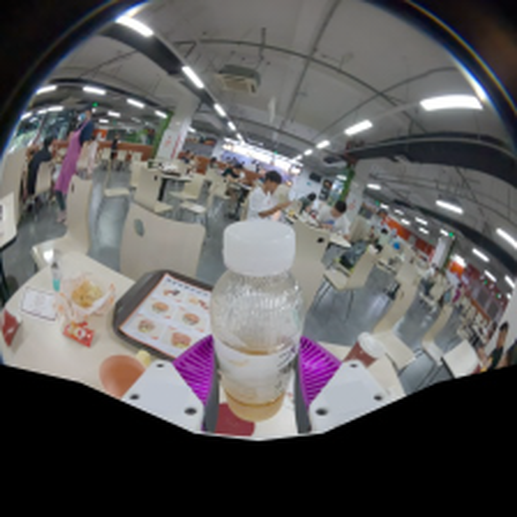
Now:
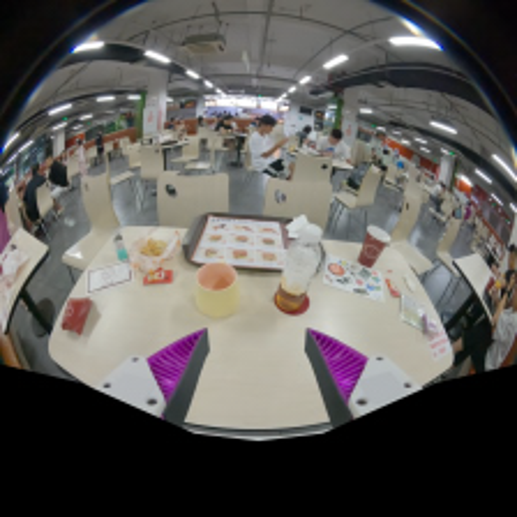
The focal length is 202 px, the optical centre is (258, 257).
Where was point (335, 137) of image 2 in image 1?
[338, 209]
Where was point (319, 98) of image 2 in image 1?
[332, 166]
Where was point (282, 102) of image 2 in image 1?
[295, 164]
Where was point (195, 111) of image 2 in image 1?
[211, 151]
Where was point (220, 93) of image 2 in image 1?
[240, 139]
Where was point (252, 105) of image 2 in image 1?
[266, 160]
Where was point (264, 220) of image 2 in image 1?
hidden
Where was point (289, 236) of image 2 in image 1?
hidden
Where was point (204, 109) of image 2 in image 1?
[220, 152]
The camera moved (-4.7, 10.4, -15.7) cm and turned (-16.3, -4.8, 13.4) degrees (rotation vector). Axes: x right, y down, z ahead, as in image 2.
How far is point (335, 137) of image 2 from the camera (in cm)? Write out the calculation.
Match in image 1: (338, 209)
Lens distortion: too large to triangulate
Estimated depth ≈ 235.5 cm
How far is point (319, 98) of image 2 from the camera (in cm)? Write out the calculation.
Match in image 1: (332, 166)
Lens distortion: too large to triangulate
Estimated depth ≈ 560.1 cm
